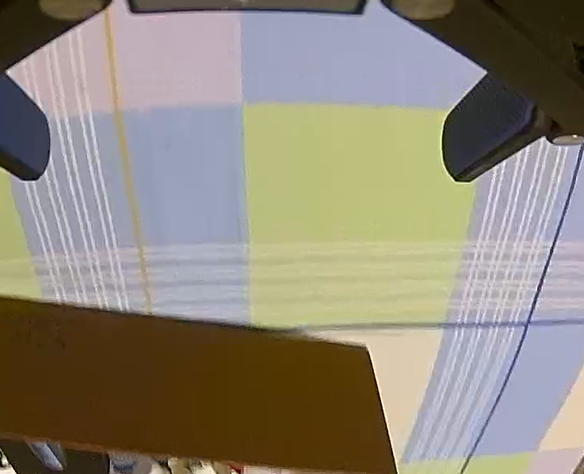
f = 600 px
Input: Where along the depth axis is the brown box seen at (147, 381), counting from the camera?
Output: 0.360 meters
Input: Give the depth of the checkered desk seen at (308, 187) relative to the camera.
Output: 0.370 meters
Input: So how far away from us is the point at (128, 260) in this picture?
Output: 0.387 meters
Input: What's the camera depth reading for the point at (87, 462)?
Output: 0.428 meters
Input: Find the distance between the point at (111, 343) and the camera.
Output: 0.380 meters
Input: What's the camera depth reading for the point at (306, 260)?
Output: 0.401 meters
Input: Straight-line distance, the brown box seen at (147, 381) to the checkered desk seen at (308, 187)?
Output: 0.157 meters
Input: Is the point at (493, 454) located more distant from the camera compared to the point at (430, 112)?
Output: Yep
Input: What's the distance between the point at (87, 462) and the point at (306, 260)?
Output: 0.233 meters
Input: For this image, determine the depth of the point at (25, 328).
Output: 0.371 meters
